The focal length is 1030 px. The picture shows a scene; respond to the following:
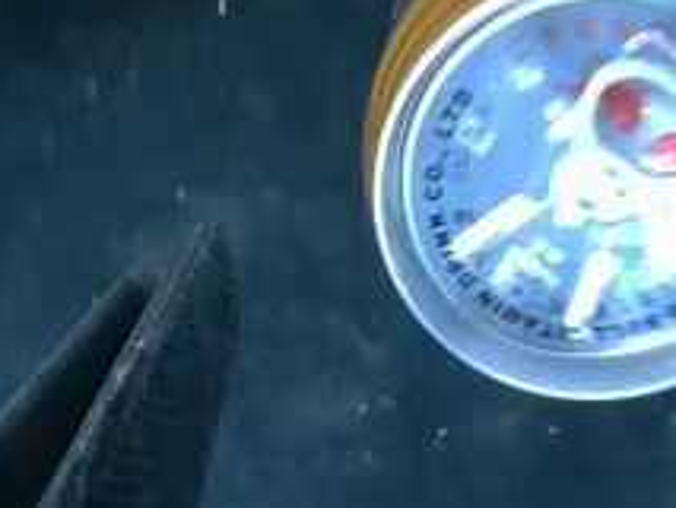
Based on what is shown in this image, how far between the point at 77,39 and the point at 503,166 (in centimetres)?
11.8

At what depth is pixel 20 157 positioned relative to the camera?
0.757ft

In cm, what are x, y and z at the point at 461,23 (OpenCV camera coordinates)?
(1.5, -2.7, 12.2)

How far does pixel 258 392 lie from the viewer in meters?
0.247

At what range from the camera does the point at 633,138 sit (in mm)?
127

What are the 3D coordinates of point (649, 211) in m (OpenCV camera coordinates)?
(0.041, -0.006, 0.131)

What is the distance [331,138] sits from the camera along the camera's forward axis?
22.1 centimetres

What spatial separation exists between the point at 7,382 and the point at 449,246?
152mm

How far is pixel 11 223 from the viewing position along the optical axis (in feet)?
0.777

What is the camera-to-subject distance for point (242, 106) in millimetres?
220

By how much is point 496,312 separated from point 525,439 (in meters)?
0.114

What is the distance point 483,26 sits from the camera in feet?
0.399

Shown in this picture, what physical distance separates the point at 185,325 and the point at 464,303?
0.043 meters

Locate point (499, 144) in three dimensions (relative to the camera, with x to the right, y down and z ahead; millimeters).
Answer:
(21, -14, 129)

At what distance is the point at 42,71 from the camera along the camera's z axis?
0.223 metres

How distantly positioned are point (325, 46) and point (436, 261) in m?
0.090

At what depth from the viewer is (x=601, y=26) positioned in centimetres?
12.1

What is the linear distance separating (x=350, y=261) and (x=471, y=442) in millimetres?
54
